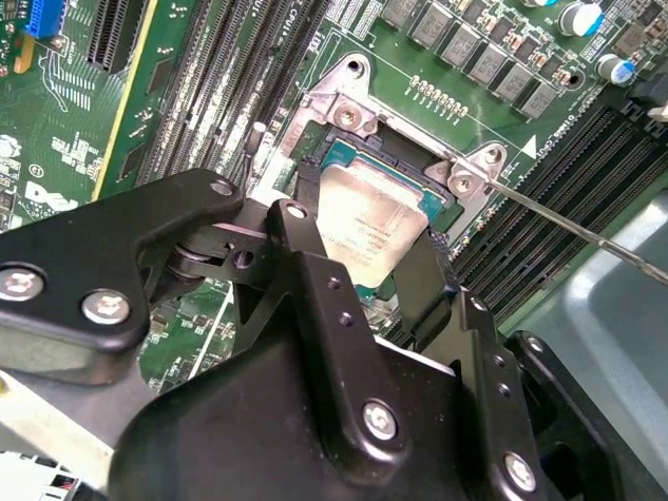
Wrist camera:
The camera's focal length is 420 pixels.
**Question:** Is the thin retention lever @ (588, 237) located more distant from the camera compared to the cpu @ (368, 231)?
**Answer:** no

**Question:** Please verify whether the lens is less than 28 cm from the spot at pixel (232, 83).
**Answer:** yes

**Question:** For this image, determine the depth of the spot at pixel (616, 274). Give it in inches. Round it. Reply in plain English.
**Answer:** The camera is separated from the spot at pixel (616, 274) by 6 in.

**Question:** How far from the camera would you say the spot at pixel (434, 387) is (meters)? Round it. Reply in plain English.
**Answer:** The range from the camera to the spot at pixel (434, 387) is 0.08 m.

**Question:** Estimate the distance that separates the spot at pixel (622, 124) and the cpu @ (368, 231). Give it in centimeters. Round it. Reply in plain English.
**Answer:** The distance separating the spot at pixel (622, 124) and the cpu @ (368, 231) is roughly 9 cm.

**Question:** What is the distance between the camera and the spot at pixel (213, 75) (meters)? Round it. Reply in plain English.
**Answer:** In this image, the depth of the spot at pixel (213, 75) is roughly 0.13 m.

